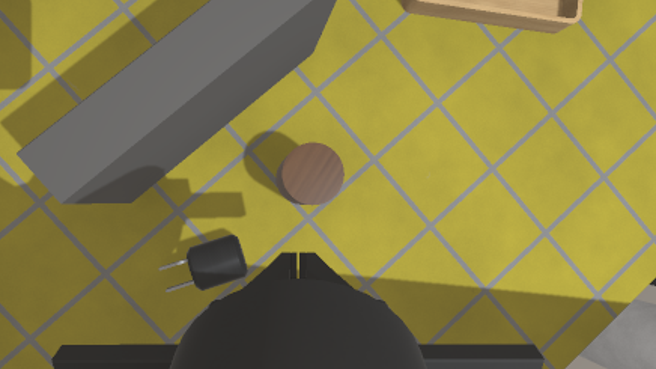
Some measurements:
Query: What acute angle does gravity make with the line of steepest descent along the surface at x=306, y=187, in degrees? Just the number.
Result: 90
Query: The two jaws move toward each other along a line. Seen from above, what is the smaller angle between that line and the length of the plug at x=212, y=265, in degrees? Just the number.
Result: 17
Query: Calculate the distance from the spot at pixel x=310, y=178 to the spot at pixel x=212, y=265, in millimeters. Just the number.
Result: 72
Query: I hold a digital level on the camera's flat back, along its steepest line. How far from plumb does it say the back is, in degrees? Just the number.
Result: 80
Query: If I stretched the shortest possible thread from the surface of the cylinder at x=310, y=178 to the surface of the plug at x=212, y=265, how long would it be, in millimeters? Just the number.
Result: 36
